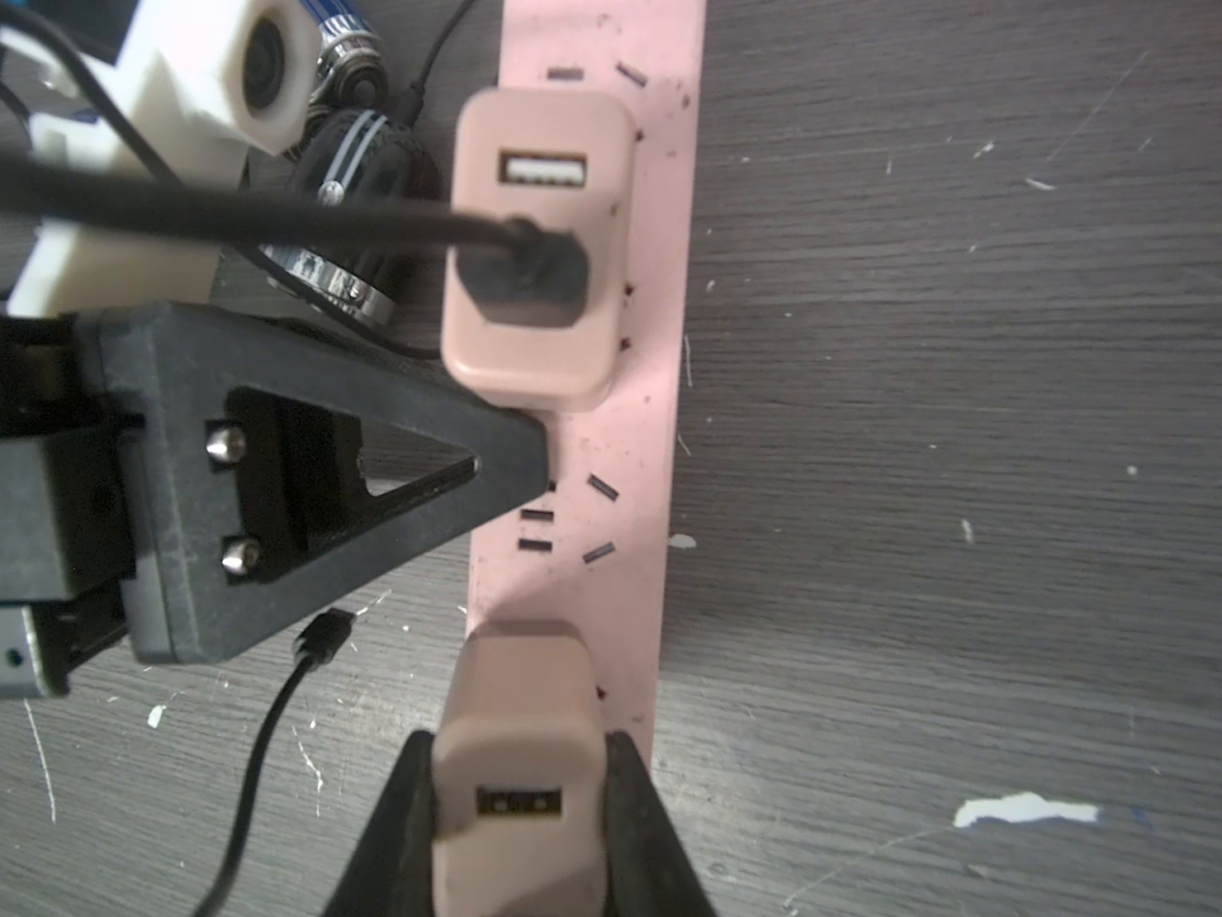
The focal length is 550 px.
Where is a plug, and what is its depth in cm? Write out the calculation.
Pixel: (518, 743)
Opposite edges: (433, 778), (603, 778)
Apparent size = 603 - 433 = 170 px
Actual size ~ 2.5 cm
Distance = focal length * actual size / apparent size = 550 * 2.5 / 170 = 8.1 cm
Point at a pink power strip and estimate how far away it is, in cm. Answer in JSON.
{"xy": [601, 3], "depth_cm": 11.4}
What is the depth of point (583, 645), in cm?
10.7
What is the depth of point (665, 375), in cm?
11.4
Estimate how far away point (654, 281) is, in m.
0.113
